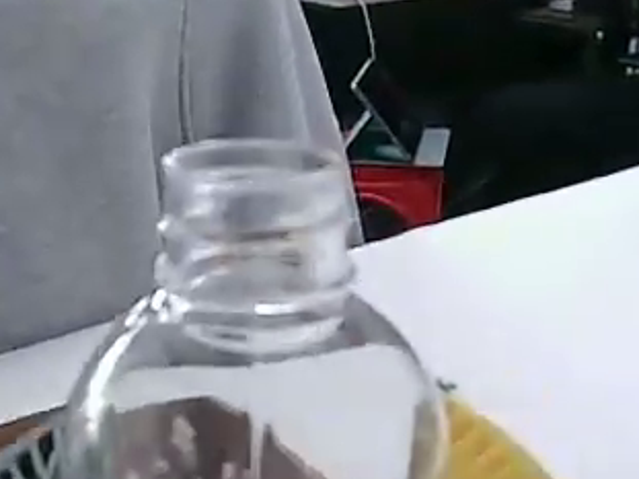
How far off is the bottle @ <253, 432> from point <107, 258>?
1) 20.9 cm 2) 43.0 cm

2

Can you tell me whether point <278, 274> or point <1, 132> is closer to the camera?
1) point <1, 132> 2) point <278, 274>

2

What's the depth of the bottle @ <253, 432> in this frame?
1) 15.6 cm 2) 9.7 cm

2

If I'm looking through this camera, how far away is point <309, 54>?
1) 29.6 cm 2) 61.6 cm

2

How far does point <448, 173> lie from the point of view of this shot?
1) 182.4 cm 2) 51.5 cm 3) 96.9 cm

1

Give the depth of point <46, 278> relative to the camera.
1) 25.5 cm 2) 94.4 cm 3) 49.0 cm 4) 13.2 cm

3

In the actual world, point <1, 132> is how far from point <46, 278>?
1) 13.4 cm 2) 8.3 cm 3) 21.6 cm

2

